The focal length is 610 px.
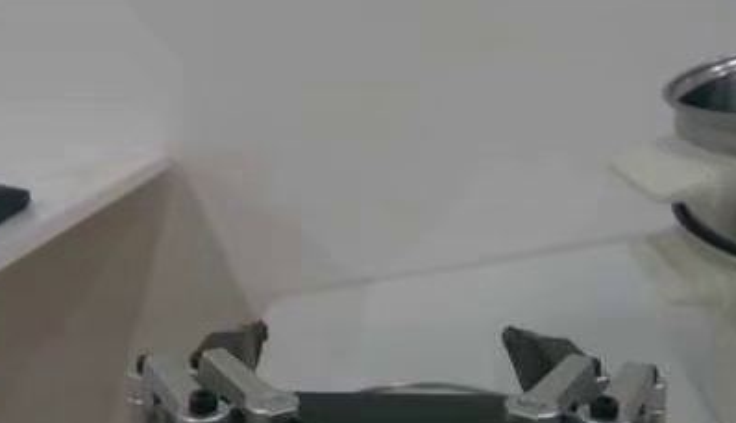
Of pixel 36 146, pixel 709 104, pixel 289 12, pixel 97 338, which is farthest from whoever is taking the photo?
pixel 97 338

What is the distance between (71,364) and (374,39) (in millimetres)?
607

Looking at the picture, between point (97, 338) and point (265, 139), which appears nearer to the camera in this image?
point (265, 139)

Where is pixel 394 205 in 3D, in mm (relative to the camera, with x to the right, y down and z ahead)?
(31, -7, 720)

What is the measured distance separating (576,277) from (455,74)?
252mm

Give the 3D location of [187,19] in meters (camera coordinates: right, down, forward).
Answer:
(-0.200, -0.213, 0.664)

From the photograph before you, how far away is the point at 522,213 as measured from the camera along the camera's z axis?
2.330 ft

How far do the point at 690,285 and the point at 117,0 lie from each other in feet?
2.049

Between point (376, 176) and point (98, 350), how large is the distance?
0.457 metres

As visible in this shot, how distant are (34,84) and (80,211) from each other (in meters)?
0.248

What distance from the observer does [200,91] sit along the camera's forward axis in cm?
69.1

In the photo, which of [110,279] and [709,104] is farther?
[110,279]

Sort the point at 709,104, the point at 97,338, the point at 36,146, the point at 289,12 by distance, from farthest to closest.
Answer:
1. the point at 97,338
2. the point at 36,146
3. the point at 289,12
4. the point at 709,104

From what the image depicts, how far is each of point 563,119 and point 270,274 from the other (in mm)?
395

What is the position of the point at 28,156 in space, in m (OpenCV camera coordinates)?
(-0.415, -0.068, 0.735)

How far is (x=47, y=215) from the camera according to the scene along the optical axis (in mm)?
531

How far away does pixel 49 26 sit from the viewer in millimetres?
677

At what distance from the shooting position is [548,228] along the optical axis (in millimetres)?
713

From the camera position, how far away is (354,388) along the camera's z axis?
553 millimetres

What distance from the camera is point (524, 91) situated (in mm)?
664

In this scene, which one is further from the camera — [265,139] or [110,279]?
[110,279]

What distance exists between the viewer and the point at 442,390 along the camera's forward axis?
0.519 metres

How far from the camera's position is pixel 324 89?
2.230 ft
